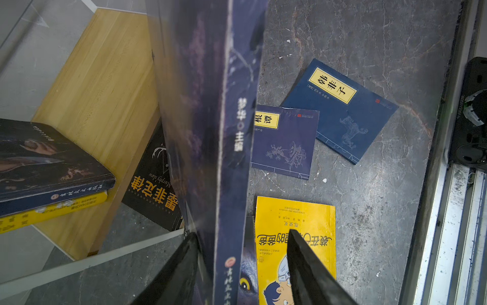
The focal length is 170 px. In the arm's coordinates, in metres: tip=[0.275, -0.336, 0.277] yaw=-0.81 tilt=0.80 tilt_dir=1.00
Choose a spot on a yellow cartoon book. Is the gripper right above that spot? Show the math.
Yellow cartoon book: pixel (281, 215)
Spot straight below the gripper: (241, 243)
Error right in the picture ≈ 0.016 m
Error up in the picture ≈ -0.002 m
Picture right, in the arm's axes = (cos(yaw), sin(yaw)) = (cos(-0.81), sin(-0.81)) = (0.689, -0.724)
Picture up, in the arm's axes = (-sin(yaw), cos(yaw)) = (0.724, 0.689)
Move = error right × picture right + error up × picture up = 0.016 × (0.689, -0.724) + (-0.002) × (0.724, 0.689) = (0.010, -0.013) m
Goal = tip + move = (0.275, -0.336) + (0.010, -0.013) = (0.285, -0.349) m
Length of the move = √(0.010² + (-0.013)²) = 0.016 m
Lined up (within 0.02 m)? 0.016 < 0.02, so yes
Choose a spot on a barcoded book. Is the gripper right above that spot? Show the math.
Barcoded book: pixel (355, 112)
Spot straight below the gripper: (241, 243)
Error right in the picture ≈ 0.175 m
Error up in the picture ≈ 0.178 m
Picture right, in the arm's axes = (cos(yaw), sin(yaw)) = (cos(-0.81), sin(-0.81)) = (0.689, -0.724)
Picture up, in the arm's axes = (-sin(yaw), cos(yaw)) = (0.724, 0.689)
Move = error right × picture right + error up × picture up = 0.175 × (0.689, -0.724) + 0.178 × (0.724, 0.689) = (0.249, -0.004) m
Goal = tip + move = (0.275, -0.336) + (0.249, -0.004) = (0.524, -0.340) m
Length of the move = √(0.249² + (-0.004)²) = 0.249 m
Lined up (within 0.02 m)? 0.249 ≥ 0.02, so no
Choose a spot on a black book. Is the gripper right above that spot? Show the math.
Black book: pixel (49, 172)
Spot straight below the gripper: (241, 243)
Error right in the picture ≈ -0.184 m
Error up in the picture ≈ 0.046 m
Picture right, in the arm's axes = (cos(yaw), sin(yaw)) = (cos(-0.81), sin(-0.81)) = (0.689, -0.724)
Picture up, in the arm's axes = (-sin(yaw), cos(yaw)) = (0.724, 0.689)
Move = error right × picture right + error up × picture up = -0.184 × (0.689, -0.724) + 0.046 × (0.724, 0.689) = (-0.093, 0.165) m
Goal = tip + move = (0.275, -0.336) + (-0.093, 0.165) = (0.182, -0.171) m
Length of the move = √((-0.093)² + 0.165²) = 0.189 m
Lined up (within 0.02 m)? 0.189 ≥ 0.02, so no
